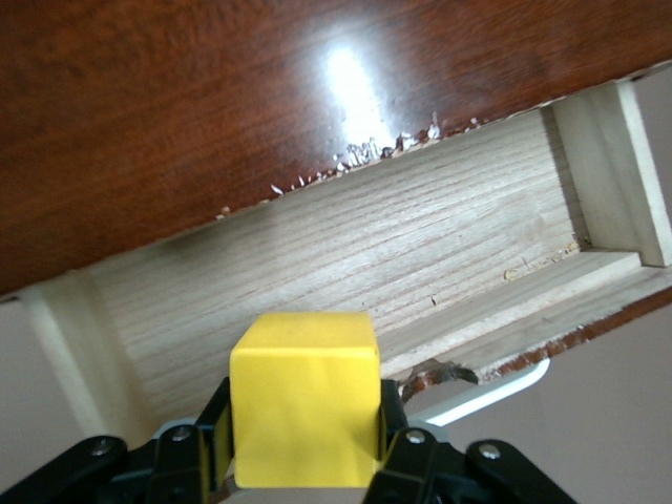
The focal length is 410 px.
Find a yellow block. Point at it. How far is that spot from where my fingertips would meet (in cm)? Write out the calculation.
Where the fingertips would meet: pixel (311, 401), depth: about 16.4 cm
Yellow block: pixel (305, 399), depth: about 13.3 cm
Forward = object depth - fingertip depth = 13.3 - 16.4 = -3.1 cm
Right of the fingertips: about 0.0 cm
Down from the fingertips: about -1.2 cm
Total distance = sqrt(forward^2 + right^2 + down^2) = sqrt((-3.1)^2 + 0.0^2 + (-1.2)^2) = 3.3 cm
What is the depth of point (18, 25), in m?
0.144
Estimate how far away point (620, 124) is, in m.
0.226
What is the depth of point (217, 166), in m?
0.156
